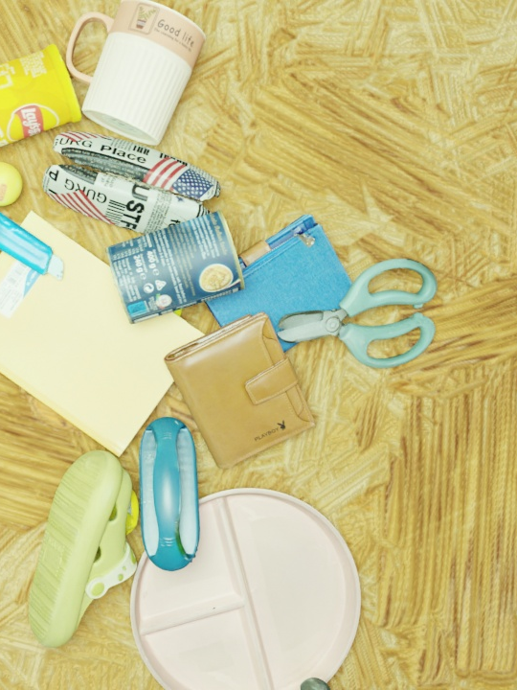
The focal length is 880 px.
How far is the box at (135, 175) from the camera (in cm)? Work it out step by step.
Endpoints: (53, 142), (216, 196)
True size: about 16.2 cm
Size in pixels = sqrt((216 - 53)^2 + (196 - 142)^2) = 172 px
Depth = focal length * true size / size in pixels = 880 * 16.2 / 172 = 82.9 cm
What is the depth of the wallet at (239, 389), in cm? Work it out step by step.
Endpoints: (212, 332), (268, 447)
True size: about 12.2 cm
Size in pixels = sqrt((268 - 212)^2 + (447 - 332)^2) = 128 px
Depth = focal length * true size / size in pixels = 880 * 12.2 / 128 = 83.9 cm
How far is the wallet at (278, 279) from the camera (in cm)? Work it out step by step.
Endpoints: (220, 324), (334, 249)
True size: about 13.2 cm
Size in pixels = sqrt((334 - 220)^2 + (324 - 249)^2) = 136 px
Depth = focal length * true size / size in pixels = 880 * 13.2 / 136 = 85.4 cm
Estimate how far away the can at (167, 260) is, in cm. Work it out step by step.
Endpoints: (116, 284), (235, 246)
True size: about 11.3 cm
Size in pixels = sqrt((235 - 116)^2 + (284 - 246)^2) = 125 px
Depth = focal length * true size / size in pixels = 880 * 11.3 / 125 = 79.6 cm
